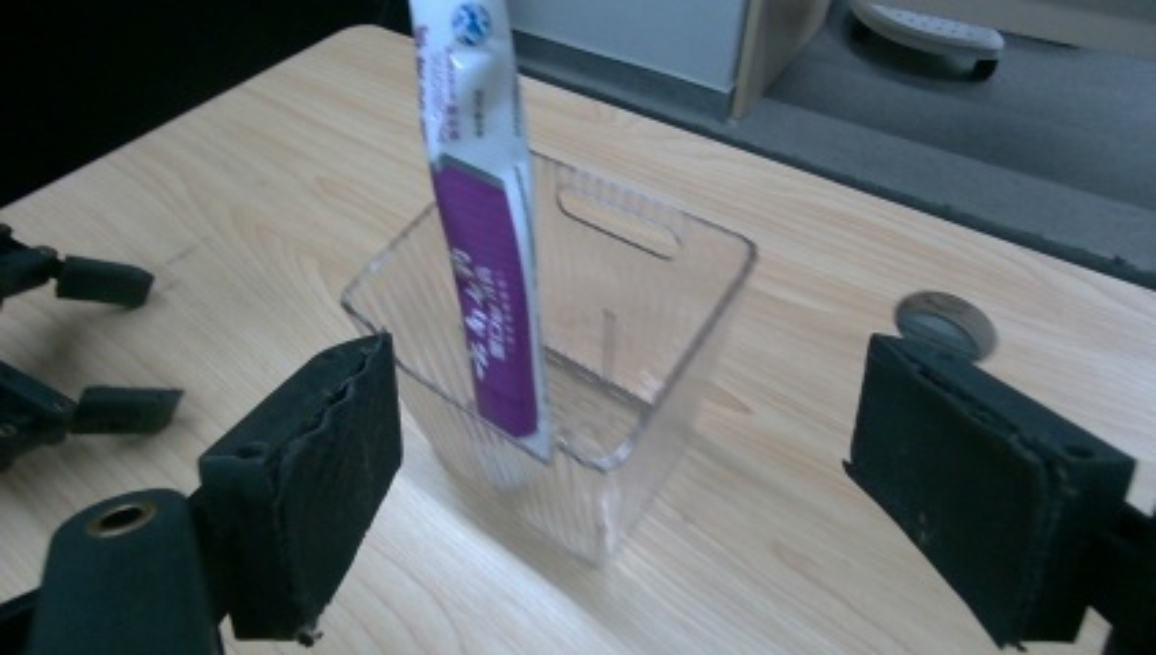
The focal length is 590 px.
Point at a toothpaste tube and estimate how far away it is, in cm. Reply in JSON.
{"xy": [464, 39], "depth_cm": 18.5}
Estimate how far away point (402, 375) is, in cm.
20.7
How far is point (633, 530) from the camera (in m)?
0.251
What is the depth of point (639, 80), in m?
1.553
